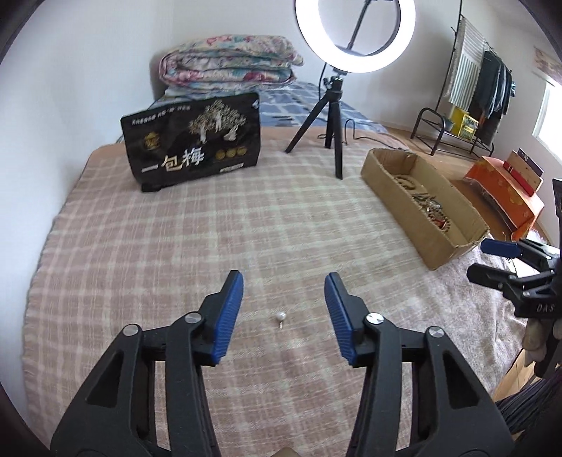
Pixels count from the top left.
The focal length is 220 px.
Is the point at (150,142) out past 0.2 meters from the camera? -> yes
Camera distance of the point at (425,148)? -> 163.6 centimeters
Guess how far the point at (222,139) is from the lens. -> 34.6 centimeters
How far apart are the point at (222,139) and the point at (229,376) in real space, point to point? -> 34.6 centimeters
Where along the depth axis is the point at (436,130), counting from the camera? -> 185.6 centimeters
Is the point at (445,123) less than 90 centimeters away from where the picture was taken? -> no
